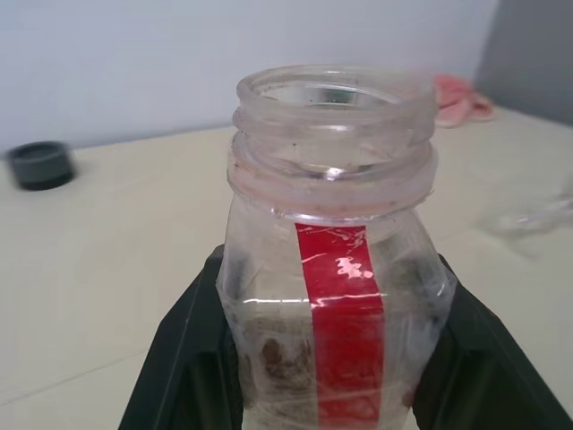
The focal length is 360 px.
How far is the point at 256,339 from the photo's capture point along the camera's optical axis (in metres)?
0.061

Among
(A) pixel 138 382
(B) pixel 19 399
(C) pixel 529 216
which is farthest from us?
(C) pixel 529 216

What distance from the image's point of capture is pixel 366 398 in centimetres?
6.4

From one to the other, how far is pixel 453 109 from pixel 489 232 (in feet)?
1.284

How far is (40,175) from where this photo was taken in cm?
38.8

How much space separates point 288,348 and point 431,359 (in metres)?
0.027

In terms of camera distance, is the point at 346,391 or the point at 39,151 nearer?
the point at 346,391

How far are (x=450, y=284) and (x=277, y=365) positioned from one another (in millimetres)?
35

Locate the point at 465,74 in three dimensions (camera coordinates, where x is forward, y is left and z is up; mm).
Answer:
(822, -416, 334)

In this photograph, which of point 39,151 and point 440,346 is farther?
point 39,151

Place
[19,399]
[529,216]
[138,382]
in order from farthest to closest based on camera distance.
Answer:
[529,216] → [19,399] → [138,382]

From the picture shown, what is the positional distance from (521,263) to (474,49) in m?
0.685

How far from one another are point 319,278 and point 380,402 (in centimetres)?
2.7

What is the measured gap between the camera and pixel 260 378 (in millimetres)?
64

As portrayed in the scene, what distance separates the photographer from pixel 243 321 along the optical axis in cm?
6.1

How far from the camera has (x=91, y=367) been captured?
0.219m

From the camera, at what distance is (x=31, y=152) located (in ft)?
1.328

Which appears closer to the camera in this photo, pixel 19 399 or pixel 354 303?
pixel 354 303

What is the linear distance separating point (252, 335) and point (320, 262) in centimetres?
1.7

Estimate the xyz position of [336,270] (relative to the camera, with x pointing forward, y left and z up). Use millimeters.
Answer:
(63, -9, -9)

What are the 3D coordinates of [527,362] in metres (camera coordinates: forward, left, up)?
(0.060, -0.041, -0.025)

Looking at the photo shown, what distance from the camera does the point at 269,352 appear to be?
61mm

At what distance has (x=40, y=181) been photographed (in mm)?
390
